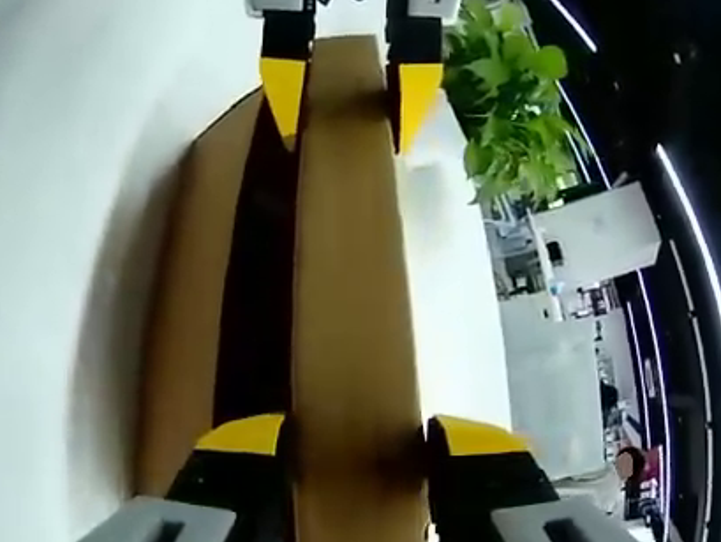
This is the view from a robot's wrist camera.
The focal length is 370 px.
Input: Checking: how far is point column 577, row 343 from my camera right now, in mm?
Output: 933 mm or so.
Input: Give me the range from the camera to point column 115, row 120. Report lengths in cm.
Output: The depth is 21 cm.
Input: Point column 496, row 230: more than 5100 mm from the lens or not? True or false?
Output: False.
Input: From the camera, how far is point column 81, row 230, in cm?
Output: Close to 18 cm.
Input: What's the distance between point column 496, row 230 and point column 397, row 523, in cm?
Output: Somewhere around 387 cm.
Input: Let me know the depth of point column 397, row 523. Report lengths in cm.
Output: About 9 cm from the camera.
